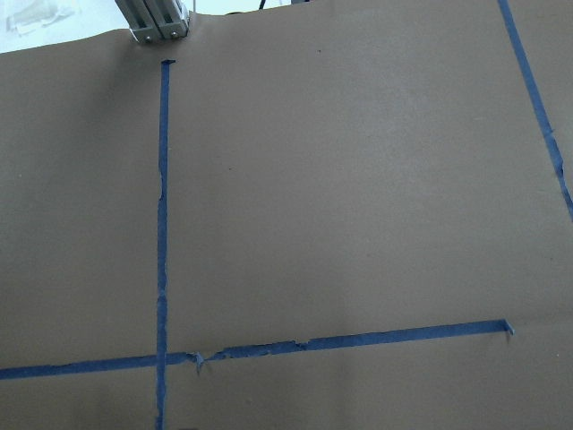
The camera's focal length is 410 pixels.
<question>Looking at this photo, what's the depth of the spot at 545,323 (mm)?</question>
<answer>I'd say 355 millimeters.</answer>
<question>How much depth separates the spot at 21,380 from the spot at 60,193 (mm)?</question>
<answer>Roughly 67 millimeters.</answer>
<question>What's the z-distance of the spot at 86,47 from the camera (mm)?</question>
<answer>Around 527 millimeters.</answer>
